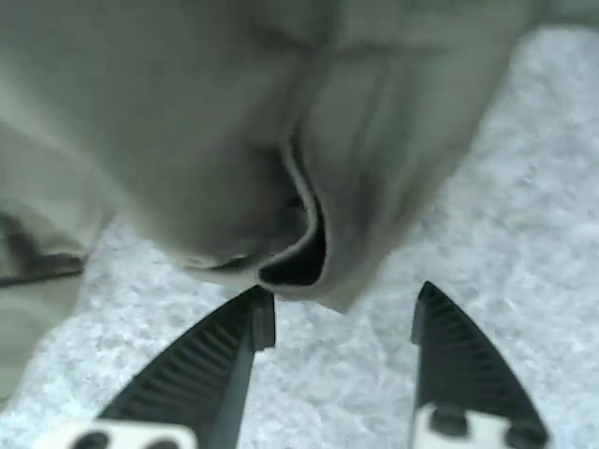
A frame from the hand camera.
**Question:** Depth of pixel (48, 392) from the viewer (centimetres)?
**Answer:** 18.6 centimetres

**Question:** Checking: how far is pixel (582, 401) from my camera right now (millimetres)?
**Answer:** 192 millimetres

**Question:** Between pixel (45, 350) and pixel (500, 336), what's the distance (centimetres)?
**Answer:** 19.0 centimetres

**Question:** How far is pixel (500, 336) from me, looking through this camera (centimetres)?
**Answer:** 17.7 centimetres

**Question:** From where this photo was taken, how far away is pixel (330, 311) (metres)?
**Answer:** 0.171 metres

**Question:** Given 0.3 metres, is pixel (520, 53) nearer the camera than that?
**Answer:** yes

